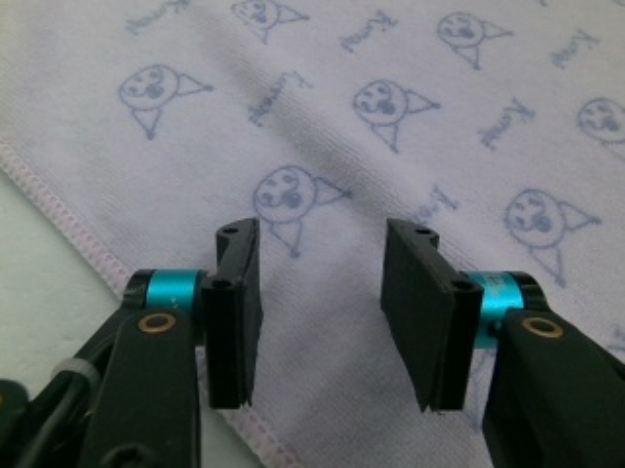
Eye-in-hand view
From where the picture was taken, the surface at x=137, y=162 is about 0.125 metres away.
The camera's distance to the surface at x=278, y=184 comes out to 0.128 metres.
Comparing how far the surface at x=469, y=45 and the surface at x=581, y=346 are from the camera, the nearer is the surface at x=581, y=346.
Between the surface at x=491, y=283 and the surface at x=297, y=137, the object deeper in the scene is the surface at x=297, y=137.
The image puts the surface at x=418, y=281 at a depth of 0.079 metres.
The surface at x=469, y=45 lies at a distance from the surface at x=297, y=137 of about 0.083 metres.
